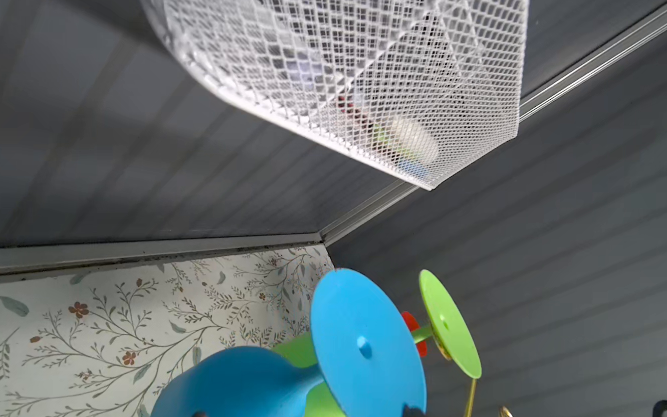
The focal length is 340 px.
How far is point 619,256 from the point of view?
0.681 meters

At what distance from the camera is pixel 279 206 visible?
0.630 meters

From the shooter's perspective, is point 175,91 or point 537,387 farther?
point 537,387

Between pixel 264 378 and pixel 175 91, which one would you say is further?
pixel 175 91

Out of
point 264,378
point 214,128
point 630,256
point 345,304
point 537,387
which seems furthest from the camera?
point 537,387

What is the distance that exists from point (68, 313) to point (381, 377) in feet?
1.196

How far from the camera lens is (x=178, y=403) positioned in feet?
0.622

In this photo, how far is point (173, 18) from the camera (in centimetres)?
10.3

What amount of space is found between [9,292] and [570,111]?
939mm

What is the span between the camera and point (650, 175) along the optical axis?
670 millimetres

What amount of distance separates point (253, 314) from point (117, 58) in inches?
16.70

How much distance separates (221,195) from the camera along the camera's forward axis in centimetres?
48.3

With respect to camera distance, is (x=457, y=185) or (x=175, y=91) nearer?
(x=175, y=91)

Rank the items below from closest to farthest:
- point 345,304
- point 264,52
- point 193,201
point 264,52 → point 345,304 → point 193,201

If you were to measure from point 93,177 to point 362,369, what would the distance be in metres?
0.323

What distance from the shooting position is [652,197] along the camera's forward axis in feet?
2.189

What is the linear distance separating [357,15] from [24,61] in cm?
21.9

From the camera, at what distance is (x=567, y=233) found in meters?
0.720

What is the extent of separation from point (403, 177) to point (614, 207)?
1.965 feet

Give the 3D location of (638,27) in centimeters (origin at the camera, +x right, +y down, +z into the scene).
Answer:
(54.0, -29.8, 67.6)

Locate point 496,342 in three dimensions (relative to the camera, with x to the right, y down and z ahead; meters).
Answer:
(0.361, 0.284, 0.765)

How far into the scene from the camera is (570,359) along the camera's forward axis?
0.702 metres

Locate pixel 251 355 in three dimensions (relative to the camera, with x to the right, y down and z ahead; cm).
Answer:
(-5.0, 8.4, 19.5)
